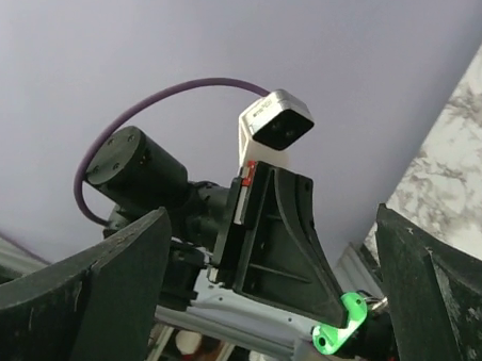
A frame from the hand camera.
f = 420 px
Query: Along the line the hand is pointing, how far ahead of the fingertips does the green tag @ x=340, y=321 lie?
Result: 1.4 cm
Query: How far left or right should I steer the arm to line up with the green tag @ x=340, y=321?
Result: right: 4.0 cm
